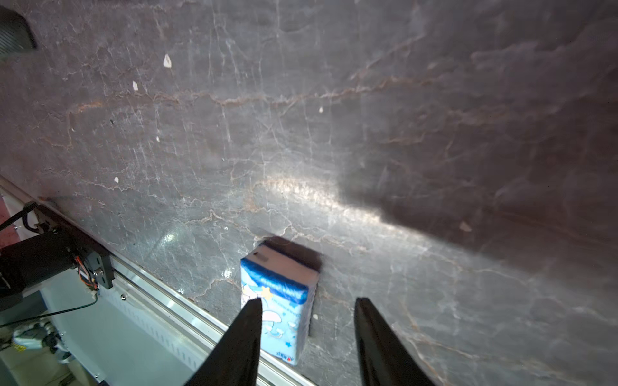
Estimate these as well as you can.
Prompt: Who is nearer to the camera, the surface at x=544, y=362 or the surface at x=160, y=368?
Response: The surface at x=544, y=362.

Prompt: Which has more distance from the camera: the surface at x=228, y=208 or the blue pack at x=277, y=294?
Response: The surface at x=228, y=208.

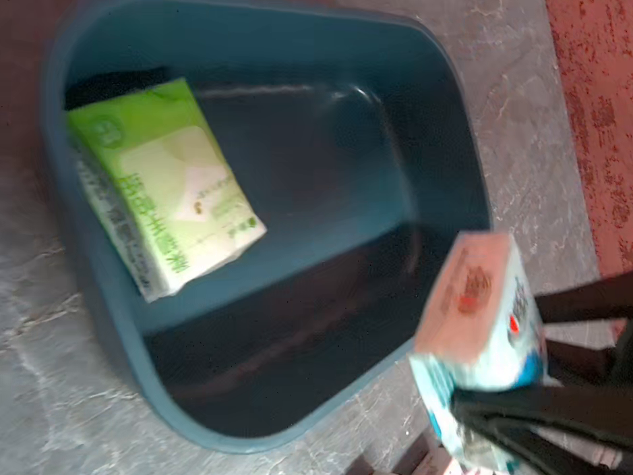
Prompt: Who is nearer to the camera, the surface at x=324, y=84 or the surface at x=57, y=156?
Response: The surface at x=57, y=156.

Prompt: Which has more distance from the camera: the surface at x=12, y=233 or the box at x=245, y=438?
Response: The surface at x=12, y=233.

